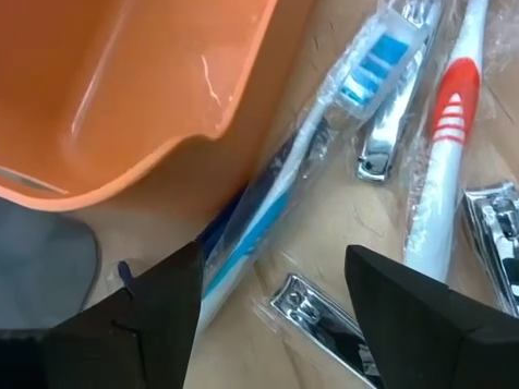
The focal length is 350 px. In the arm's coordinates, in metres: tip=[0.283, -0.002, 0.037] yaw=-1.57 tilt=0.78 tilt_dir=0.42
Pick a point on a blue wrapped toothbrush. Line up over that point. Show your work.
Blue wrapped toothbrush: at (273, 198)
Where the gripper would land: (300, 272)
Gap right in the picture ≈ -0.008 m
Gap up in the picture ≈ 0.029 m
Picture right, in the arm's axes = (cos(yaw), sin(yaw)) = (cos(-1.57), sin(-1.57)) = (0.001, -1.000)
Picture up, in the arm's axes = (-sin(yaw), cos(yaw)) = (1.000, 0.001)
Move = gap right · picture right + gap up · picture up = -0.008 · (0.001, -1.000) + 0.029 · (1.000, 0.001) = (0.029, 0.008) m
Target = tip + move = (0.283, -0.002) + (0.029, 0.008) = (0.312, 0.006) m
Length of the move = √(0.029² + 0.008²) = 0.030 m
Lined up before moving (within 0.02 m)? 0.030 ≥ 0.02, so no
